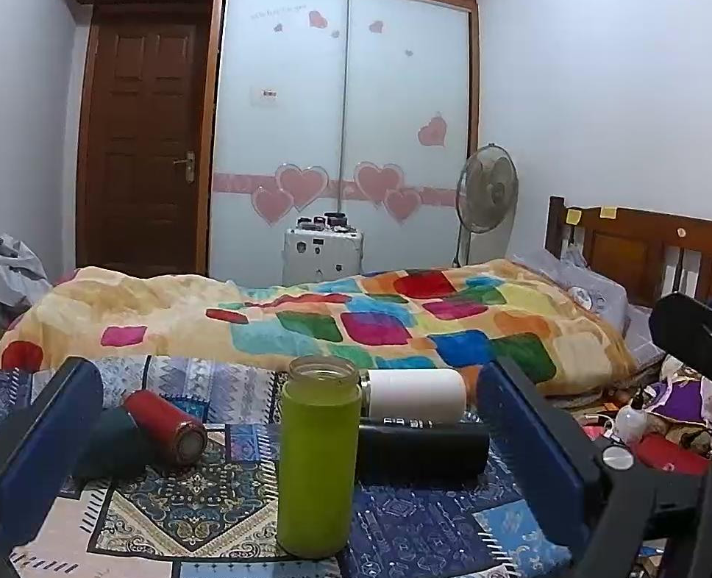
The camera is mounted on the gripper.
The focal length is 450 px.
**Which is the far one, point (11, 30) or the green cup at (318, 459)?**
Point (11, 30)

**Which is farther away in this picture, point (467, 123) or point (178, 497)?**
Point (467, 123)

**How much more distant than point (199, 282) is point (187, 189) in cm? A rough figure will do.**
Around 144cm

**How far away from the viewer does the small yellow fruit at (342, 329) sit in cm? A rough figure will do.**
I can't tell, because I don't see any small yellow fruit.

